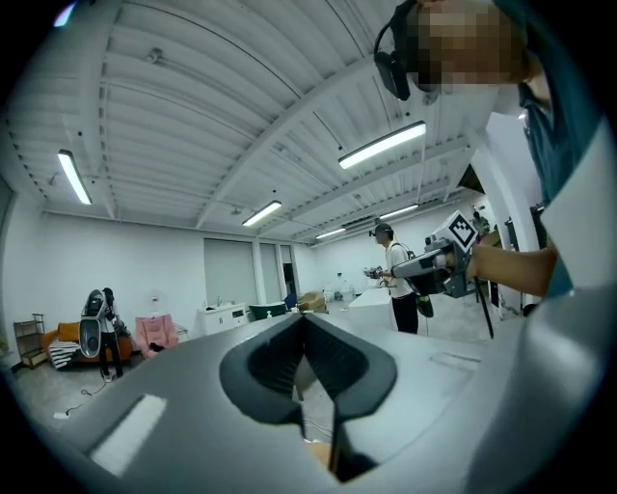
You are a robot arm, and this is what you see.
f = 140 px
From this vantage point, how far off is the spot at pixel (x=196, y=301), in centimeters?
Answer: 277.9 cm or so.
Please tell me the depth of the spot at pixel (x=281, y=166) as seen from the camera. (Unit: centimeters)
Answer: Maybe 208.6 cm.
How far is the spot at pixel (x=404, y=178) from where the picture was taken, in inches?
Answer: 114.8 in or so.
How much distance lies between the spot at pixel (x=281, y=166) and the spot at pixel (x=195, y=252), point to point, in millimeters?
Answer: My estimate is 2936 mm.
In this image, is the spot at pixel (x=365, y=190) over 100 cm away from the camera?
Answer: Yes
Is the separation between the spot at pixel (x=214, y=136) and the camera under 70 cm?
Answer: No
